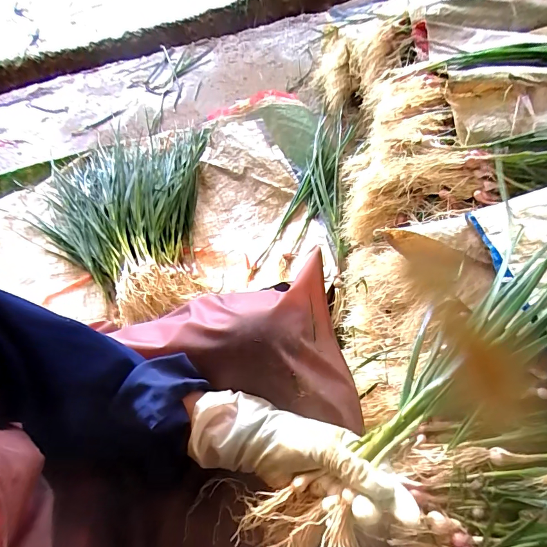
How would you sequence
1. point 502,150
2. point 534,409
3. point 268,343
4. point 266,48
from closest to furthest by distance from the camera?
point 268,343 → point 534,409 → point 502,150 → point 266,48

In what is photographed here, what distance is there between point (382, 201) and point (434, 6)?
2.073 ft

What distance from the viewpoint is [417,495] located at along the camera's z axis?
412 millimetres

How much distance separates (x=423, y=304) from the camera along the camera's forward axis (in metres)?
0.508

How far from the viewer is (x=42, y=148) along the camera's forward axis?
1106 mm

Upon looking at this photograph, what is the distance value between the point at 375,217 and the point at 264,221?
0.341 metres

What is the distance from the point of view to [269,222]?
2.978ft

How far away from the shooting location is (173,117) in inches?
44.63

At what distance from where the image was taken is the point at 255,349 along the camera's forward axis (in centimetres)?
35.2

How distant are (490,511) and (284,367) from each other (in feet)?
0.906

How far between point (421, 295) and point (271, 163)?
21.70 inches

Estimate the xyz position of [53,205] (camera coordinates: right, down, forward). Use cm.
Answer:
(-55.8, -17.1, 94.7)

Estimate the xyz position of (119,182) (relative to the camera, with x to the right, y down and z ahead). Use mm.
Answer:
(-370, -218, 896)

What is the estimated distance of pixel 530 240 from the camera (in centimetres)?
45.8

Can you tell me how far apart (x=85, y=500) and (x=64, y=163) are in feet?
2.978

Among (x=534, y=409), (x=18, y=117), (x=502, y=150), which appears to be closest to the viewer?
(x=534, y=409)

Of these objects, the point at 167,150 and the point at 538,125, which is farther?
the point at 167,150

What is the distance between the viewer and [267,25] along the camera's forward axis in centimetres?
141.7

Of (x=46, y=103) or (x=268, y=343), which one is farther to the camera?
(x=46, y=103)

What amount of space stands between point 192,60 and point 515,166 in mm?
1118

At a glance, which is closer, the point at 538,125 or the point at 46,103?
the point at 538,125

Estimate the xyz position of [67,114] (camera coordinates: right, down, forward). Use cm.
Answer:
(-64.2, -49.7, 117.1)

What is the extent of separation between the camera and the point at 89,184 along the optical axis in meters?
0.919
